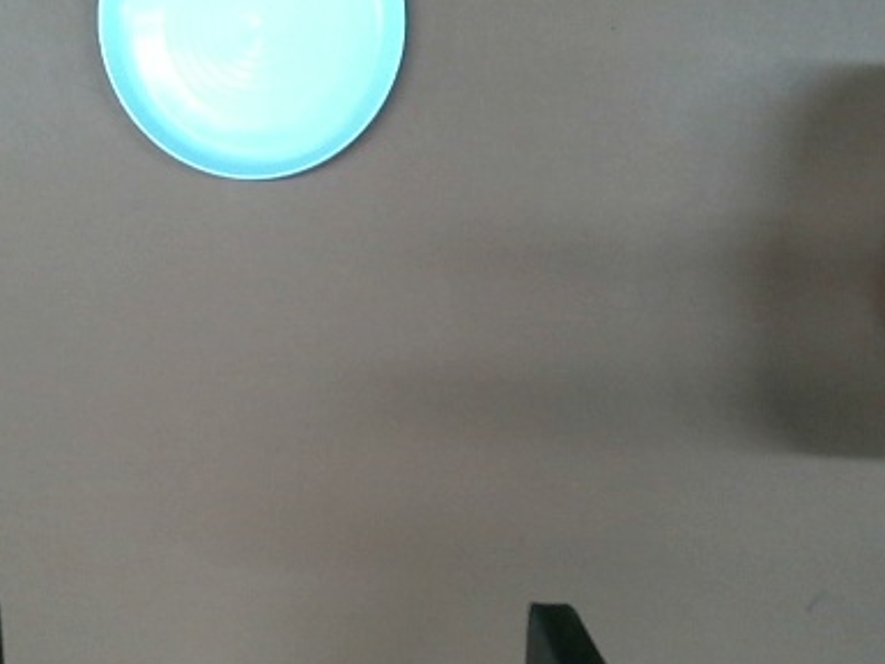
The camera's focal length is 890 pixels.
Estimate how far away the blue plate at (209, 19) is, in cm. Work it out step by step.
Actual size ≈ 18.4 cm
Opposite edges: (99, 19), (403, 19)
Size in pixels = 403 - 99 = 304 px
Distance = focal length · actual size / size in pixels = 890 · 18.4 / 304 = 53.9 cm
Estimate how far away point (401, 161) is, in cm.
56.9
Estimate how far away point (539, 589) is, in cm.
62.8
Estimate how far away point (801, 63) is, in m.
0.554
